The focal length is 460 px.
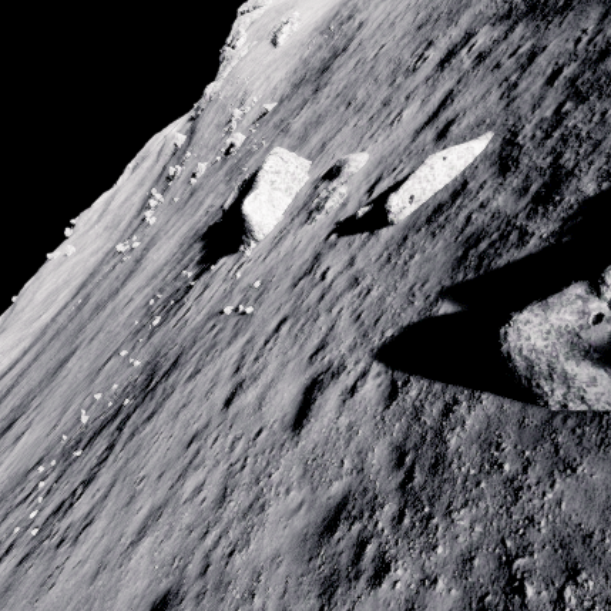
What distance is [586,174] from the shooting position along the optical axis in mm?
8404

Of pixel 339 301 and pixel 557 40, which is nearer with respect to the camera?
pixel 339 301

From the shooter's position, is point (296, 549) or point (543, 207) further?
point (543, 207)

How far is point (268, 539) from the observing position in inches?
297

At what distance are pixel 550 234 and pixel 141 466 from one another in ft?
37.2

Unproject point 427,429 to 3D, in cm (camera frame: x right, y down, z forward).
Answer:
(174, 179, 695)

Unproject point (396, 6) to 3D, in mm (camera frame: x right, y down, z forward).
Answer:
(7728, -26069, 40073)

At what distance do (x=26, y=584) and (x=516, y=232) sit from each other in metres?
15.3

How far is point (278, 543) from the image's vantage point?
24.1 ft

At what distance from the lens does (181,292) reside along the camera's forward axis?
24196 millimetres

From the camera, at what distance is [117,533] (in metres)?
10.9

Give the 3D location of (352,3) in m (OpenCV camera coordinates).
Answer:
(6.75, -45.36, 68.30)

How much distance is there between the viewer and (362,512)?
672 centimetres

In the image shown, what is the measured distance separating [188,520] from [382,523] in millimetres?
4840

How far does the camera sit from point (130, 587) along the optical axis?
911 cm

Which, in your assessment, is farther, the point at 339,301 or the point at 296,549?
the point at 339,301

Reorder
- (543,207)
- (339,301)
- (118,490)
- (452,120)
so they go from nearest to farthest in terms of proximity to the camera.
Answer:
(543,207) → (339,301) → (118,490) → (452,120)

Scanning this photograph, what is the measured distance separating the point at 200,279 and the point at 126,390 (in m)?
7.17

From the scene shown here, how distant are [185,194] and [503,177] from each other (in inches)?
2235

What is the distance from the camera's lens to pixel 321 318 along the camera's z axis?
457 inches

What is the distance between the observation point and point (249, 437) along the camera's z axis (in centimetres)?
1001

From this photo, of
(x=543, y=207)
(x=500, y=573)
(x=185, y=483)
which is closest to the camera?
(x=500, y=573)

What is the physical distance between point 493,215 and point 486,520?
20.1 feet
